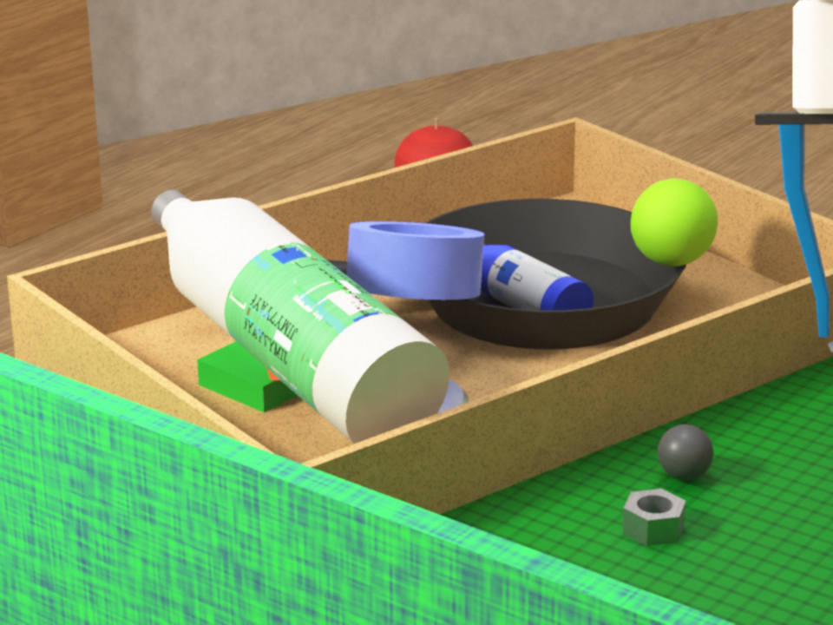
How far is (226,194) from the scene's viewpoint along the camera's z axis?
4.489m

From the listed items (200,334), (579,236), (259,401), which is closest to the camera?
(259,401)

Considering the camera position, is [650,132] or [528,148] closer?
[528,148]

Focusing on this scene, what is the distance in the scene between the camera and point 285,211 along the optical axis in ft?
5.689

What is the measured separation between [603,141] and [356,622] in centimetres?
85.0

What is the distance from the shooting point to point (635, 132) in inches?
190.47

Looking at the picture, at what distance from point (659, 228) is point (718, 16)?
4.170 m

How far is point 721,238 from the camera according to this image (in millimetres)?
1791

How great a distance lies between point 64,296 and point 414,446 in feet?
1.301

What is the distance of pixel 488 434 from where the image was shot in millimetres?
1407

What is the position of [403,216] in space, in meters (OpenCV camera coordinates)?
(-0.011, -0.087, 1.819)

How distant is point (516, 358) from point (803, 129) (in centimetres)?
54.7

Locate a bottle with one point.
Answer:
[530,282]

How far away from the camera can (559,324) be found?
1604mm

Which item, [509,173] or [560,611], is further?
[509,173]

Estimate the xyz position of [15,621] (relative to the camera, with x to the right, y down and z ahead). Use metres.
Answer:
(-0.267, 0.206, 1.337)

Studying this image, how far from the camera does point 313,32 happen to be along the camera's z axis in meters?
4.982

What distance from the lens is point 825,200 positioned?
444.0cm
